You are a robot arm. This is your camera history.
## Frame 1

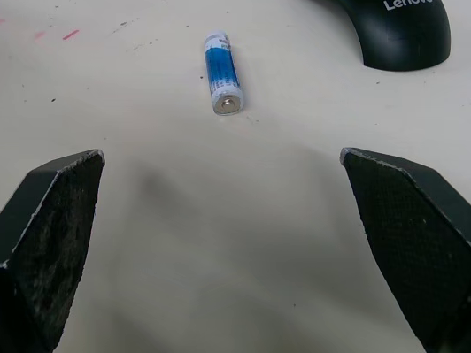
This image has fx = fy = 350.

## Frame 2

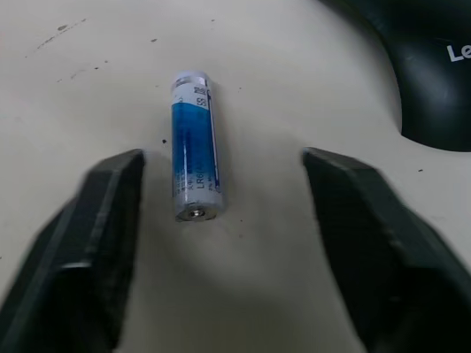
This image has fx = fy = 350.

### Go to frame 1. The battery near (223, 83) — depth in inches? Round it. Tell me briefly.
Depth: 6 in.

